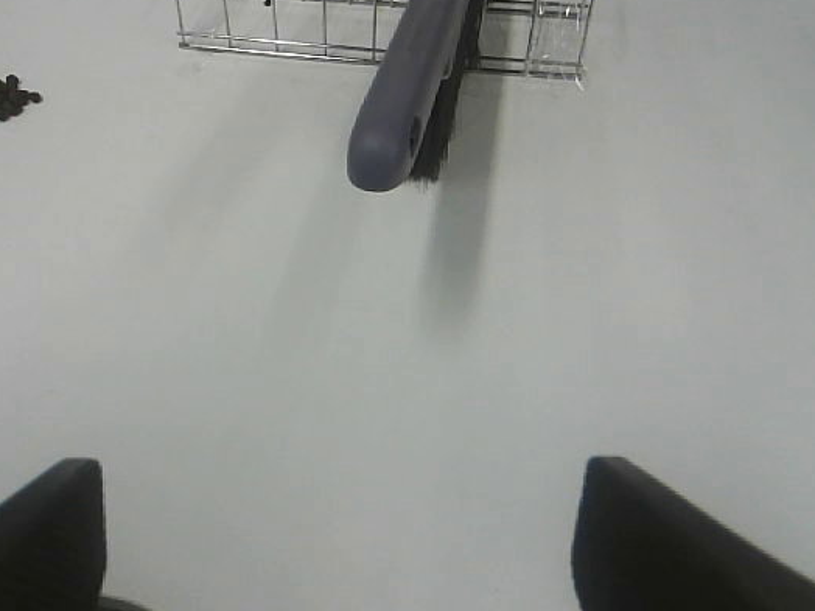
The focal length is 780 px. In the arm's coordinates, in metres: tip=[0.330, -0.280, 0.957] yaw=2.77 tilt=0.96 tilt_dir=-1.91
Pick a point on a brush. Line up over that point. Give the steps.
Brush: pixel (417, 73)
Where the gripper would land: below the image
Offset right in the image ≈ 0.035 m
Offset up in the image ≈ 0.243 m
Image right, in the arm's axes = (cos(yaw), sin(yaw)) = (cos(2.77), sin(2.77)) = (-0.932, 0.363)
Image up, in the arm's axes = (-sin(yaw), cos(yaw)) = (-0.363, -0.932)
Move = offset right × image right + offset up × image up = 0.035 × (-0.932, 0.363) + 0.243 × (-0.363, -0.932) = (-0.121, -0.214) m
New position = tip + move = (0.330, -0.280) + (-0.121, -0.214) = (0.209, -0.494) m
Length of the move = √((-0.121)² + (-0.214)²) = 0.246 m
Lined up before the move (within 0.02 m)? 0.246 ≥ 0.02, so no
